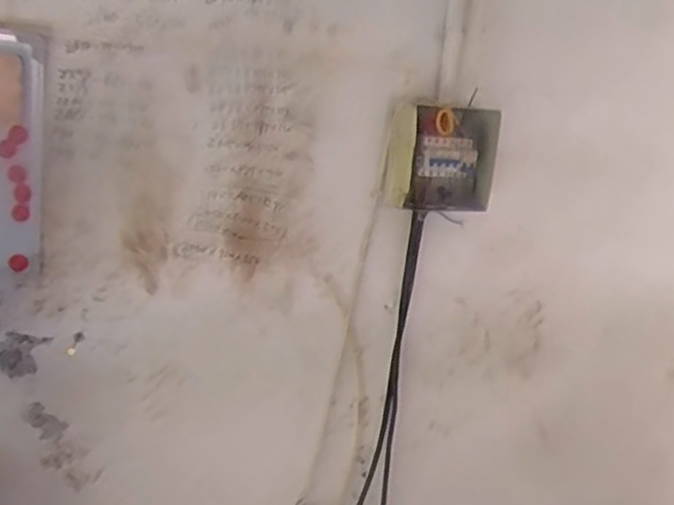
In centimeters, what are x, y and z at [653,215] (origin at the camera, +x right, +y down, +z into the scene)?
(77.3, -9.1, 165.1)

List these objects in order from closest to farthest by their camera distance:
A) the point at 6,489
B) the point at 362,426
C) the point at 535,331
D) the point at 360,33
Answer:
the point at 6,489 → the point at 360,33 → the point at 362,426 → the point at 535,331

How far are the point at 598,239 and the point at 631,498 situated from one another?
744 millimetres

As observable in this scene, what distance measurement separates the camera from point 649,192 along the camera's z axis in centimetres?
163.7

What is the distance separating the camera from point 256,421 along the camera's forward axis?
1375 millimetres

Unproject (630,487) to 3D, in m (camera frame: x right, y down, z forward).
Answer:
(0.781, 0.626, 1.801)

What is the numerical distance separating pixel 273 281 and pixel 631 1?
102.7 cm

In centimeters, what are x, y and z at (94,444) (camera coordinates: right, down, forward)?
(-44.6, 35.3, 124.3)

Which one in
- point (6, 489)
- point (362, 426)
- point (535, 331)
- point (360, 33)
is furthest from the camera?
point (535, 331)

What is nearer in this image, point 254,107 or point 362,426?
point 254,107

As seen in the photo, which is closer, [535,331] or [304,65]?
[304,65]

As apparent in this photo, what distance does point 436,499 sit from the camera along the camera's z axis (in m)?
1.535

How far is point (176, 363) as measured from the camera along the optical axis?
1.259 m

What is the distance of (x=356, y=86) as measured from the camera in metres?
1.301

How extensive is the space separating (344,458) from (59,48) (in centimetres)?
96.8

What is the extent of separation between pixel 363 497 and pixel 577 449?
59.2 centimetres

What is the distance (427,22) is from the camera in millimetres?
1359

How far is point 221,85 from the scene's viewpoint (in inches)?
47.22

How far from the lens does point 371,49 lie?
4.293 ft

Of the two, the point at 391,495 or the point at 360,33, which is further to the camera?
the point at 391,495

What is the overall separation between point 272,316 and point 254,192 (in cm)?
24.7

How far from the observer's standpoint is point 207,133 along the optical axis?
1.210 metres

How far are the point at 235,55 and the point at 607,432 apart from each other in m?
1.288
